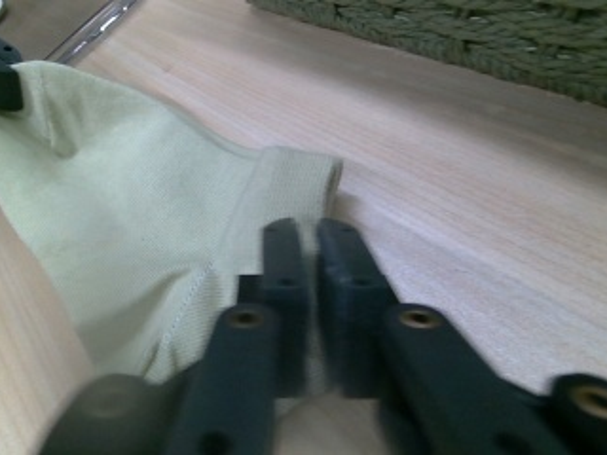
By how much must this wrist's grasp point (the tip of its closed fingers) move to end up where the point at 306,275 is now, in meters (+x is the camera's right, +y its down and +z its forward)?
(0.001, 0.003, -0.036)

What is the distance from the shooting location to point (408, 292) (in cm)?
11.6

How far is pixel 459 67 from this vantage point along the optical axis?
146 mm

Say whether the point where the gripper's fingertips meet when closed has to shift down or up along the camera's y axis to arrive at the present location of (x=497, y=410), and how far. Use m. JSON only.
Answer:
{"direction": "down", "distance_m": 0.016}

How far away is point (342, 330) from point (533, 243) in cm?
6.7

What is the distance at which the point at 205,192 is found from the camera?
0.142 m

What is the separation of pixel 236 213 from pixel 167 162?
0.053 m

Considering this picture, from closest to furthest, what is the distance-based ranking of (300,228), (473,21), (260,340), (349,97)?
(260,340) < (300,228) < (473,21) < (349,97)

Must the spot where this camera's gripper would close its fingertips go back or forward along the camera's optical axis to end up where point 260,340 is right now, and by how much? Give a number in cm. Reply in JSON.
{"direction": "back", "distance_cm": 5.1}

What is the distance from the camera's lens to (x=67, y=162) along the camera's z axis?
17.2cm

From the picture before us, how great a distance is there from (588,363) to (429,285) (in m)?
0.038

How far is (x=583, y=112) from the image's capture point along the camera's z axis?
0.126 meters

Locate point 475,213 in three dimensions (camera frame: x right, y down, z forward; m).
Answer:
(0.048, -0.004, 0.121)

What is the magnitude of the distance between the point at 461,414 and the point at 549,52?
0.113 metres

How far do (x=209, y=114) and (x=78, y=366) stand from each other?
111 millimetres

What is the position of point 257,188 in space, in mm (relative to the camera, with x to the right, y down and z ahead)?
(-14, -11, 120)

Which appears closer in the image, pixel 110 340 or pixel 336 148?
pixel 110 340

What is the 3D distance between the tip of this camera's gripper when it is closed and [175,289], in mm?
38

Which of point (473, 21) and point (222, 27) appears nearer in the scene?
point (473, 21)

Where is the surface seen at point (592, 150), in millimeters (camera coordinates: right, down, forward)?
(79, -21, 119)

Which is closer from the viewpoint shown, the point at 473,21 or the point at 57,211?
the point at 473,21

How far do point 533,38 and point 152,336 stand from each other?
0.442 ft

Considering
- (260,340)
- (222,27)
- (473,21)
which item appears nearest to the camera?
(260,340)

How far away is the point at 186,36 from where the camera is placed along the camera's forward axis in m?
0.210

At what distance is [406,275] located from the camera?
0.118 metres

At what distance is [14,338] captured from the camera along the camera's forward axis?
0.490 feet

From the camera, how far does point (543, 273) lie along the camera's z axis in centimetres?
10.8
